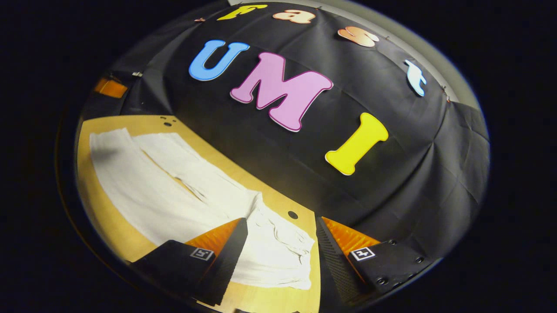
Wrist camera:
<question>How far do you reckon the point at (243, 136) is from the bunched waist at pixel (278, 243) (centimeters)?</question>
<answer>I get 51.4 centimetres.</answer>
<question>How far off is the point at (206, 208) from the point at (185, 214) (centimeters)?</question>
<answer>6.8 centimetres</answer>
<question>From where this photo was taken, how far away is the bunched waist at pixel (278, 243) (centimeters)?</question>
<answer>Depth: 34.1 centimetres.</answer>
<question>Give me the range from the camera to the point at (242, 133). Give it in centimeters.</question>
<answer>Looks like 61.1 centimetres.</answer>
